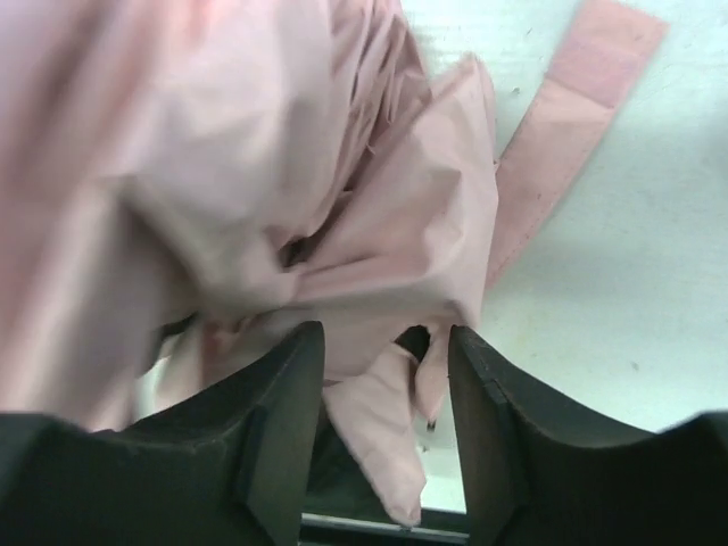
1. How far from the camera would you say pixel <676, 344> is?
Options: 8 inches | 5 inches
8 inches
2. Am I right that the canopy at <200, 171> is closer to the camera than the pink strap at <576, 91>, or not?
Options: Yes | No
Yes
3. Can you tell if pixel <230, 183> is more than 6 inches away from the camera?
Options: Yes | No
No
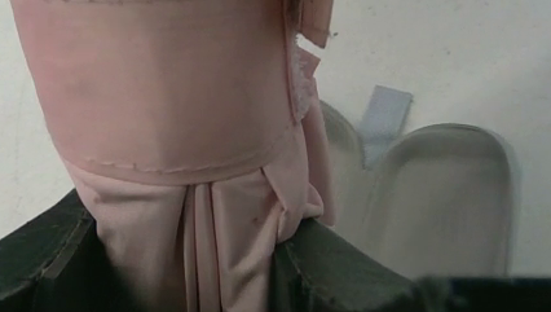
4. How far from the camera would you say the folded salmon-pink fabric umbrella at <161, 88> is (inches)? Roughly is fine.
3 inches
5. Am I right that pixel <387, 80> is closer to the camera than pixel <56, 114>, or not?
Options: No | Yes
No
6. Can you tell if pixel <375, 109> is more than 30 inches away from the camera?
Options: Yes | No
No
